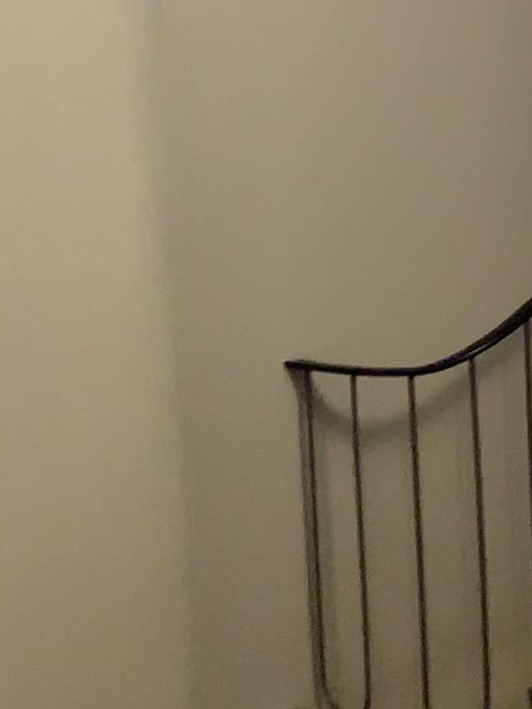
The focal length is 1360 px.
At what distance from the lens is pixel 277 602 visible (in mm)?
3314

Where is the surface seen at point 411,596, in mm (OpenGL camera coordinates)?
(353, -586, -3417)

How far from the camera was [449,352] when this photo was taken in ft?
10.7

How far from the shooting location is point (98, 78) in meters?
2.62

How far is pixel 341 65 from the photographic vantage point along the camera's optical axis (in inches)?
128

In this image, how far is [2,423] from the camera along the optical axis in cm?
248

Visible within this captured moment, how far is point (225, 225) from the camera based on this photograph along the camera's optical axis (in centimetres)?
315

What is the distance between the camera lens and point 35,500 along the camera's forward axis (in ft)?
8.39

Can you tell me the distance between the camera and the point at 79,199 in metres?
2.60

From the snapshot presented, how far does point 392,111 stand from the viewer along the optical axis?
334cm
